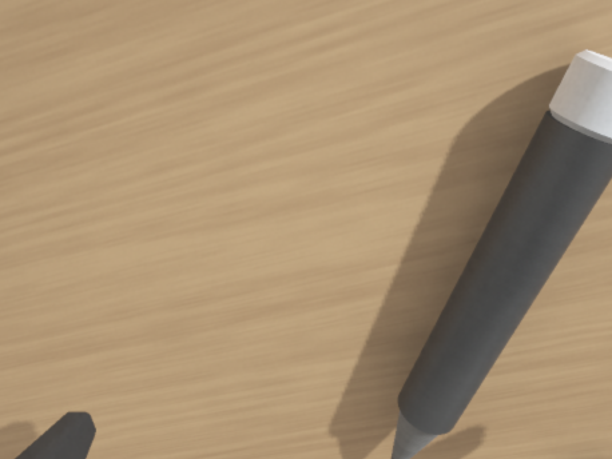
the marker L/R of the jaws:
right
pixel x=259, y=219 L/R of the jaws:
left
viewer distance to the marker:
3 inches
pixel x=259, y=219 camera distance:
4 inches
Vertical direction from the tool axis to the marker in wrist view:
up
